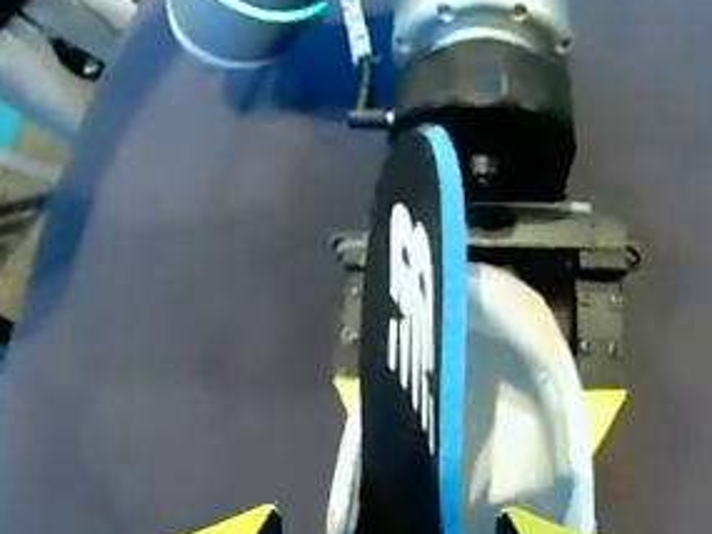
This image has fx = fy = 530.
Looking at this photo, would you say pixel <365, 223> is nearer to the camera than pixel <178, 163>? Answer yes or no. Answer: Yes.
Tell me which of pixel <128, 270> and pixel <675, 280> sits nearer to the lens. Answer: Pixel <675, 280>.
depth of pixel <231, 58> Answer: 13.0 inches.
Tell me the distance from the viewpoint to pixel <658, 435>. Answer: 8.3 inches.
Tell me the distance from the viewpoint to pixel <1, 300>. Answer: 63.7 inches.
